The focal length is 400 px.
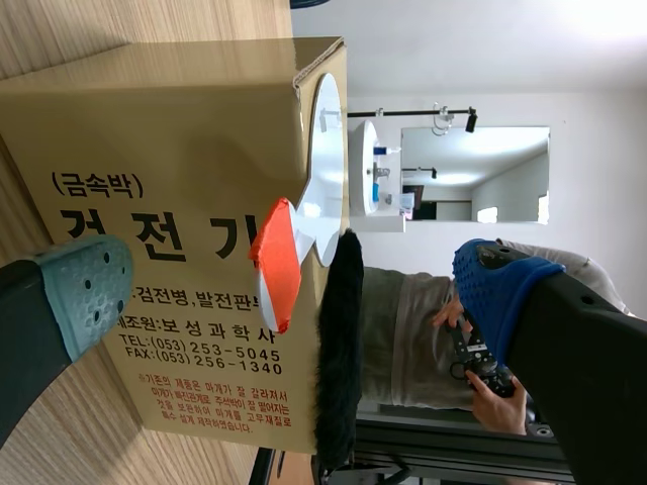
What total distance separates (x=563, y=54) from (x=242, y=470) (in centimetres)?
216.8

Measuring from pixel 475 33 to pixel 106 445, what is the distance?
1954mm

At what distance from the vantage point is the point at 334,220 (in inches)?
5.96

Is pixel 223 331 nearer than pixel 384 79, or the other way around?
pixel 223 331

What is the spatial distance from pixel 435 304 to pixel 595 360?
1050mm

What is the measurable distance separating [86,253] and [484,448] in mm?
832

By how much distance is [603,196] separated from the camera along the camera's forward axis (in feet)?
7.173

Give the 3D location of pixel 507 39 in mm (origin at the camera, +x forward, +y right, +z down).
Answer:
(1731, 788, -889)

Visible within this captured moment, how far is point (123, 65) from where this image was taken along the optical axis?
13.6 centimetres

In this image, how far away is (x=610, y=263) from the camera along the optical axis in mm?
2186

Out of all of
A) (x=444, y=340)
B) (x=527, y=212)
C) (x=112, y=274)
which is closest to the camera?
(x=112, y=274)

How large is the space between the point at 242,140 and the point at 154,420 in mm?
162

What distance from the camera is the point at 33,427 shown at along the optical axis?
148 millimetres

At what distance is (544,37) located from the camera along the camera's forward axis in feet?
5.575

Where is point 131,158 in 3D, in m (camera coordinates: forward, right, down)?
(0.117, -0.059, -0.024)

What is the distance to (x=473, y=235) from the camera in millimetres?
2337

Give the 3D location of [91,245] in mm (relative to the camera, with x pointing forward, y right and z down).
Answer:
(91, -55, 1)

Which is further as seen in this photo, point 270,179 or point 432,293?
point 432,293

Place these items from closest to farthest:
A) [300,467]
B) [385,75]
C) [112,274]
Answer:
[112,274] → [300,467] → [385,75]

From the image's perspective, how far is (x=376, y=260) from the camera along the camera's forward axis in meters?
2.423

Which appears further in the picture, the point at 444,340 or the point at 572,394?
the point at 444,340

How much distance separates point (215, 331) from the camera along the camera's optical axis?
5.97 inches

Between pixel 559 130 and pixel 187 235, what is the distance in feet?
8.426
